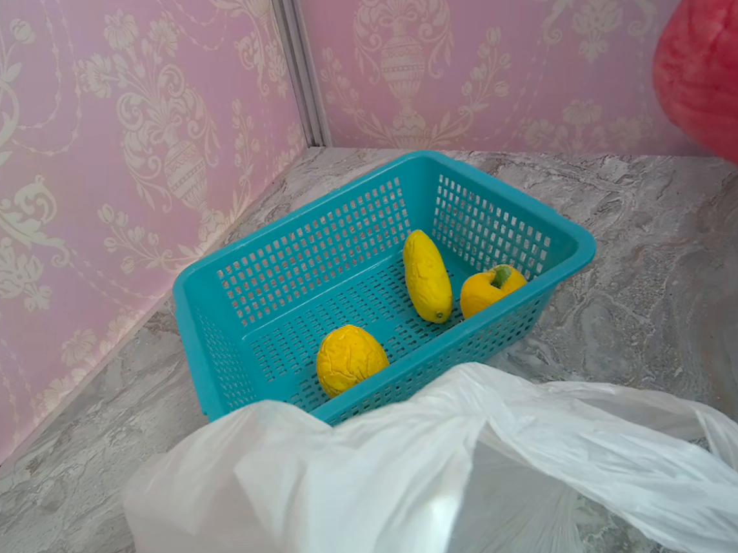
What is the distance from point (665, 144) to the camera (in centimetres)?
70.1

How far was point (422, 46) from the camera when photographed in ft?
2.462

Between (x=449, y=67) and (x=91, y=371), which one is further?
(x=449, y=67)

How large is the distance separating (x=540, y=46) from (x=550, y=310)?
40.1 centimetres

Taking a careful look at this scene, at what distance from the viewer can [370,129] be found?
885 millimetres

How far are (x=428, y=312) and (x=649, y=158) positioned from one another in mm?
399

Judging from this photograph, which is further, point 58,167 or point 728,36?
point 58,167

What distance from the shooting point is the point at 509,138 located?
0.785 metres

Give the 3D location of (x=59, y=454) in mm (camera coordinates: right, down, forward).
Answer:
(-358, 192, 450)

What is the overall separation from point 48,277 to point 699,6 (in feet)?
1.999

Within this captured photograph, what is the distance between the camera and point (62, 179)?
49.2 centimetres

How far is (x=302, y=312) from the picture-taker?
546mm

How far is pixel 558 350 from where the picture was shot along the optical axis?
17.74 inches

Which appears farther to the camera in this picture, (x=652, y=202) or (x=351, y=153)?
(x=351, y=153)

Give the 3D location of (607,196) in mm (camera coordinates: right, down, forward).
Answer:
(296, -93, 606)

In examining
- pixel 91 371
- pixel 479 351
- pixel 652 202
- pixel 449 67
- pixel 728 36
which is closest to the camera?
pixel 728 36

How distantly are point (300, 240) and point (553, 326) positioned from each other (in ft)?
0.948

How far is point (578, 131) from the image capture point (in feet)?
2.419

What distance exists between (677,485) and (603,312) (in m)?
0.348

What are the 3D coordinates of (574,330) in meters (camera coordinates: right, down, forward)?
(0.200, 0.052, 0.465)

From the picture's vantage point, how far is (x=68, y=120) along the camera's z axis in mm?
489

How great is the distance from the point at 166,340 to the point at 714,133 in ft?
1.864

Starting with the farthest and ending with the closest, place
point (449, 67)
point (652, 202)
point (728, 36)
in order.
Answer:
point (449, 67) → point (652, 202) → point (728, 36)
